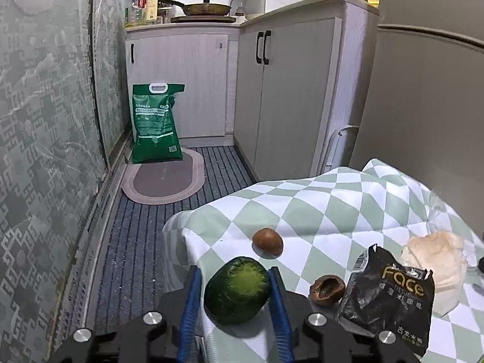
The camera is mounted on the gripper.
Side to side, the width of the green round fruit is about 3.5 cm.
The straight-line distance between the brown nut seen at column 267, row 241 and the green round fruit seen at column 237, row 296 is 6.1 cm.
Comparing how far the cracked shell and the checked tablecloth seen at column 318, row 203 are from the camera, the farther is the checked tablecloth.
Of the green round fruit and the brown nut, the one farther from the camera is the brown nut.
